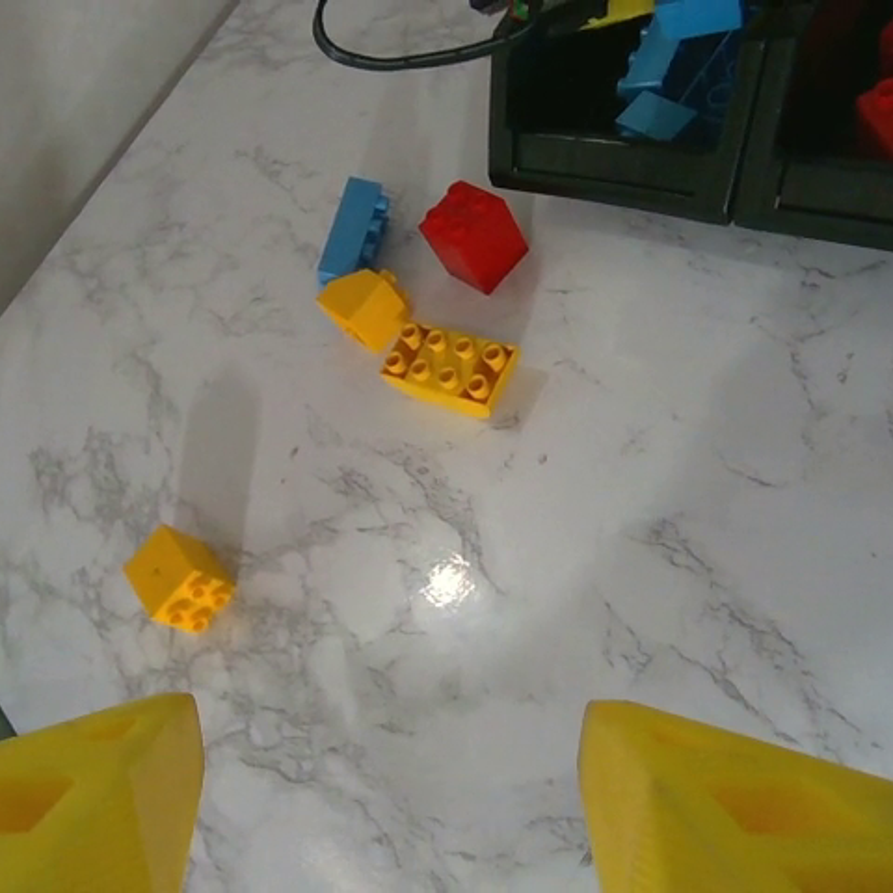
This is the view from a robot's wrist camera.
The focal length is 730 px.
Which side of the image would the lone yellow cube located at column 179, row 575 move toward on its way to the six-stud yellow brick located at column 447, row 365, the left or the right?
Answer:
right
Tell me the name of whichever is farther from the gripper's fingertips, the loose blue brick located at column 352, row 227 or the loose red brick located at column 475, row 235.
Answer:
the loose blue brick
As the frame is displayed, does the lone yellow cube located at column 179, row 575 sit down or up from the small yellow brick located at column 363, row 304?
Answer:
down
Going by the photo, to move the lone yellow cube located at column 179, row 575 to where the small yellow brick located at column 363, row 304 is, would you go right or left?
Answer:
right
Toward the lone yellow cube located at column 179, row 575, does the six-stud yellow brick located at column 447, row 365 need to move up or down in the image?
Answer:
down
